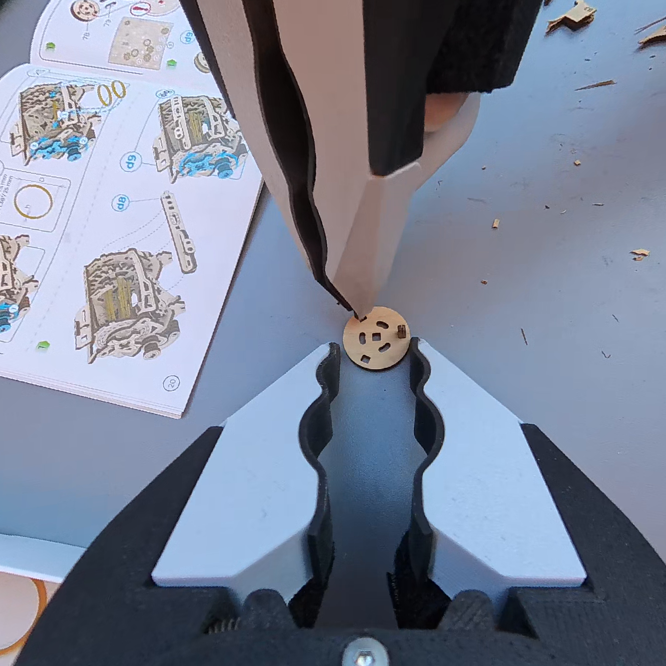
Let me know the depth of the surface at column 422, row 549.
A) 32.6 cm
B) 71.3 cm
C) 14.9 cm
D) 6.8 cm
D
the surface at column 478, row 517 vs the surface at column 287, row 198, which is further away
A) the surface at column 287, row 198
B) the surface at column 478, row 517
A
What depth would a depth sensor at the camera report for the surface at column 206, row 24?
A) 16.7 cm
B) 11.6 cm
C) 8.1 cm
B
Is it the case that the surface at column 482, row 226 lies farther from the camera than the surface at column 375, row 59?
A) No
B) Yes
B
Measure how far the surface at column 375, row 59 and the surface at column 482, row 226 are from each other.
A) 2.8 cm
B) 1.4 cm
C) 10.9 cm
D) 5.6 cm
C
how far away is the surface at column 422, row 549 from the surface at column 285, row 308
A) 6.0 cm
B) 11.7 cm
B
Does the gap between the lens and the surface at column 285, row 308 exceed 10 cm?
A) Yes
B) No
A
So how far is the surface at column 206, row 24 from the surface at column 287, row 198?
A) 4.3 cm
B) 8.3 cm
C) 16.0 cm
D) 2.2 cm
A
